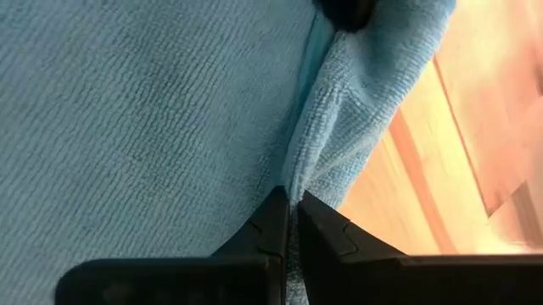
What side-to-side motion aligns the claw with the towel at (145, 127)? 54 mm to the left
